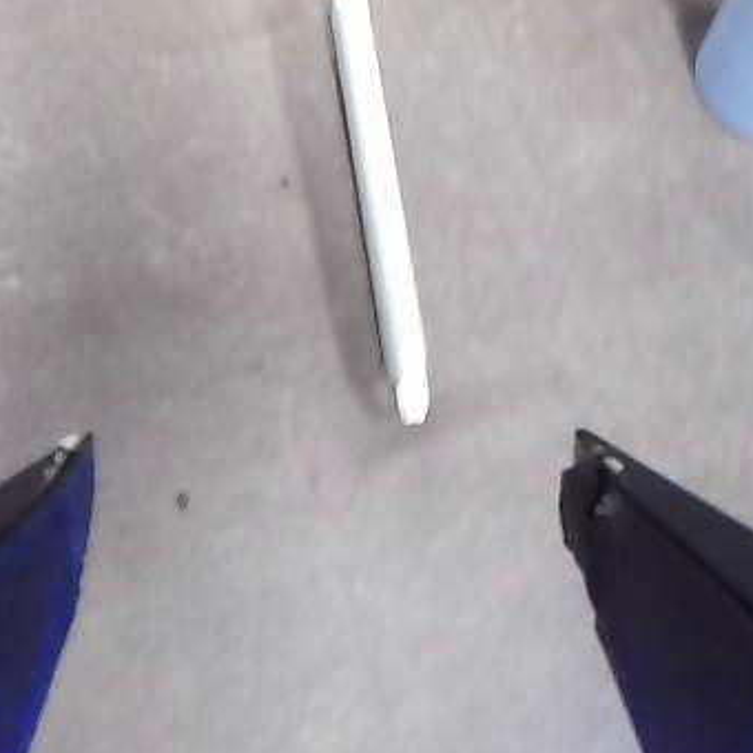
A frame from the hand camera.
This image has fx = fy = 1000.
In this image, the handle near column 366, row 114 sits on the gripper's right.
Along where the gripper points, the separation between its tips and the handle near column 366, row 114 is 24.4 centimetres.
